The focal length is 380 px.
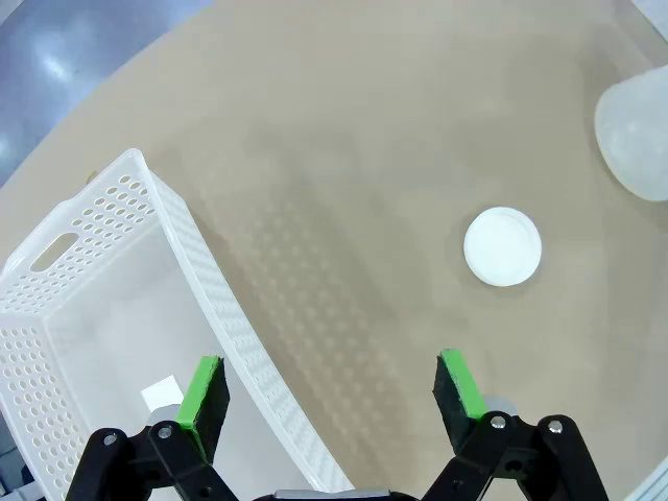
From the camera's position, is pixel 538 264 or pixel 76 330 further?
pixel 76 330

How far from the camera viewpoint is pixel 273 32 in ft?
0.94

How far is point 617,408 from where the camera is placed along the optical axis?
8.60 inches

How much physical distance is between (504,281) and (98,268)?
308mm

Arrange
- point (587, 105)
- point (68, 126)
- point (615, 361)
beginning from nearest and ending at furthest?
point (615, 361)
point (587, 105)
point (68, 126)

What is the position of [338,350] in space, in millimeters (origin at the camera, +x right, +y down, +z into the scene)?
(4, 62, 248)

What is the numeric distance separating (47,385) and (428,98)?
15.26 inches

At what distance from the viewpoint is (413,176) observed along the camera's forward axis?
0.844ft

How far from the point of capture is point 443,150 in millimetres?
258

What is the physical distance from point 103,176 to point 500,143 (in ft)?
0.90

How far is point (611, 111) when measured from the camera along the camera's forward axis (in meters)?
0.25

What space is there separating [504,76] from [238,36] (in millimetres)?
231

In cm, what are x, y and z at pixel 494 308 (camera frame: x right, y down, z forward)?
(11.0, 3.5, 24.1)

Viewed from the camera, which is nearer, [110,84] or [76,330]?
[76,330]

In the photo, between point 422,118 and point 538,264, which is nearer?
point 538,264

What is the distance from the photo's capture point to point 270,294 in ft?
0.84

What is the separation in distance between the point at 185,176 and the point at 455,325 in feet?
0.75

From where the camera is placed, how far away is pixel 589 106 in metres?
0.25

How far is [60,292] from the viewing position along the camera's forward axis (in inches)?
10.13

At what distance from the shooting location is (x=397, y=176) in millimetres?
259

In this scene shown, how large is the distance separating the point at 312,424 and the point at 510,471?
176 mm

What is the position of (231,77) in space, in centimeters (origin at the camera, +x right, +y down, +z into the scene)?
(-8.5, -15.0, 28.3)

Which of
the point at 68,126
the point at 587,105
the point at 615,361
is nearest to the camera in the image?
the point at 615,361
